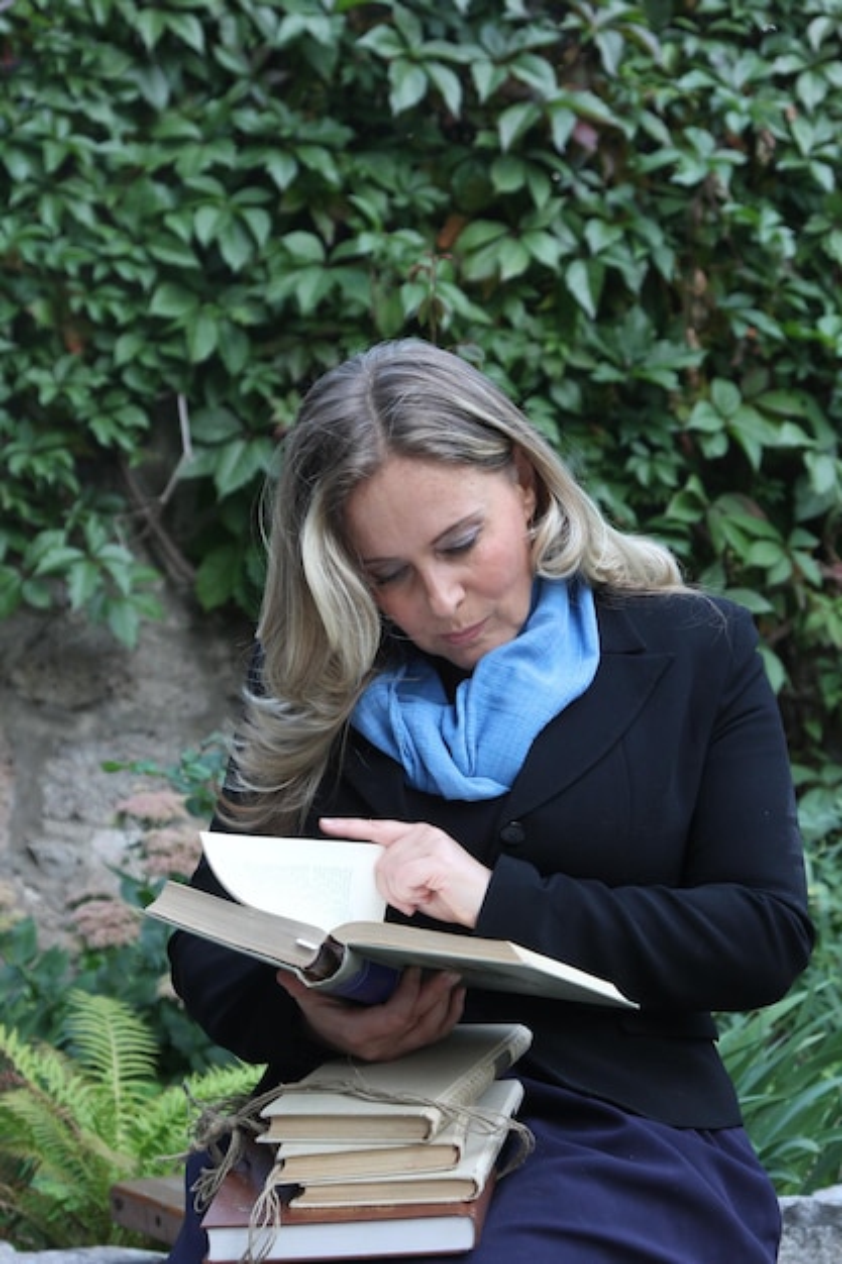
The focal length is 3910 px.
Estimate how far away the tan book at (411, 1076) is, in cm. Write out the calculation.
Opposite edges: (261, 1117), (530, 1044)
Physical span: about 20.4 cm
Span in pixels = sqrt((530 - 261)^2 + (1117 - 1044)^2) = 279 px
Distance from the camera = focal length * physical span / span in pixels = 3910 * 20.4 / 279 = 285.9 cm
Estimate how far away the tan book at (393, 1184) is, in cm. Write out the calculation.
Opposite edges: (292, 1208), (523, 1093)
Physical span: about 18.6 cm
Span in pixels = sqrt((523 - 292)^2 + (1208 - 1093)^2) = 258 px
Distance from the camera = focal length * physical span / span in pixels = 3910 * 18.6 / 258 = 281.9 cm
